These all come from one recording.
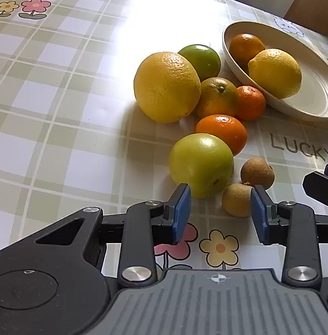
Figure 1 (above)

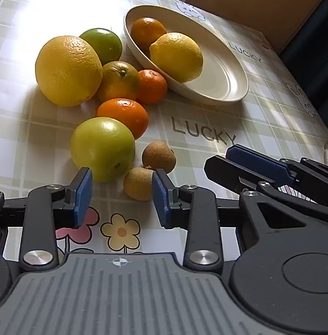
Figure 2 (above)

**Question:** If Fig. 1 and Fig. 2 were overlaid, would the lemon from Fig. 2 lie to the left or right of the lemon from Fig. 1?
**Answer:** left

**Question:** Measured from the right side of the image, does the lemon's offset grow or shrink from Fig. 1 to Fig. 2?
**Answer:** grow

